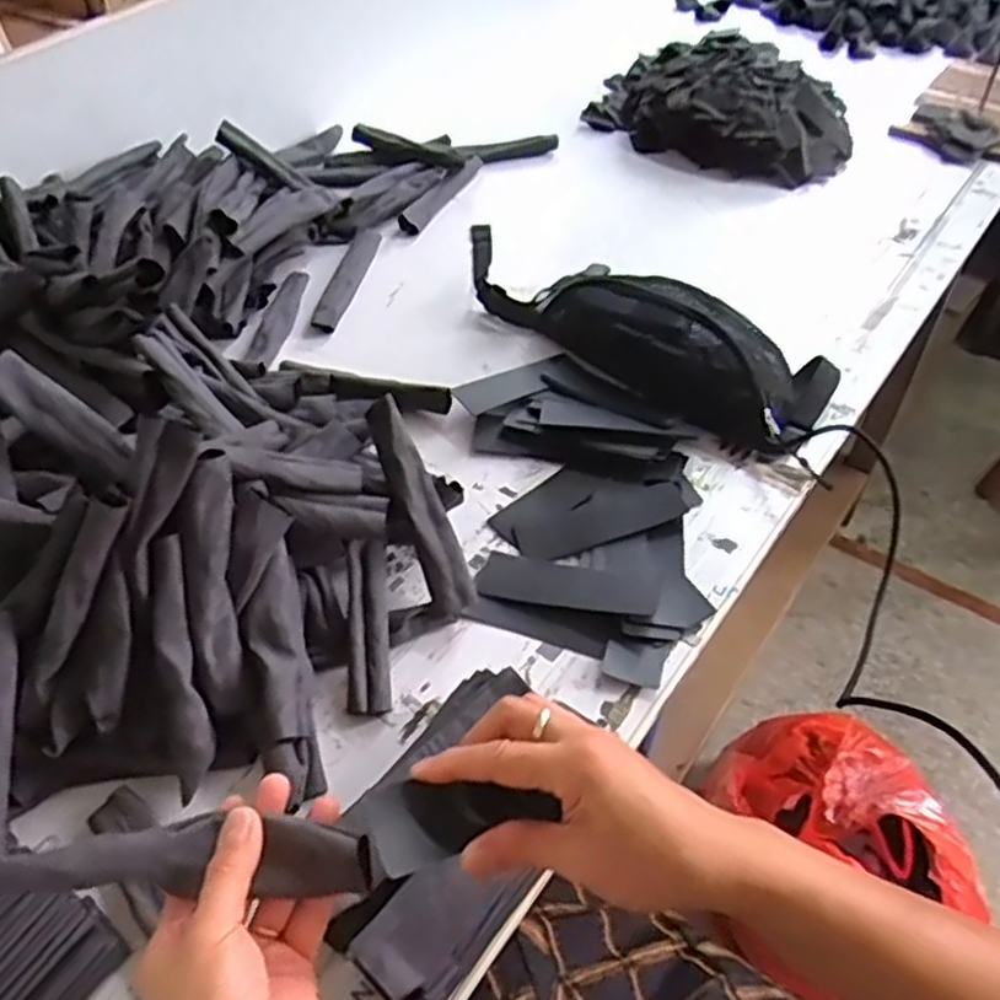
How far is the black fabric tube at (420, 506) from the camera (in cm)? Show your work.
Edges: (377, 400), (459, 614)
Actual span ≈ 18.7 cm
Span in pixels = sqrt((459 - 377)^2 + (614 - 400)^2) = 229 px
Focal length ≈ 810 px
Depth = focal length * actual span / span in pixels = 810 * 18.7 / 229 = 66.1 cm
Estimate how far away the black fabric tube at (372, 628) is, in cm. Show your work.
Edges: (370, 539), (370, 716)
Actual span ≈ 14.0 cm
Span in pixels = 716 - 539 = 177 px
Depth = focal length * actual span / span in pixels = 810 * 14.0 / 177 = 64.1 cm
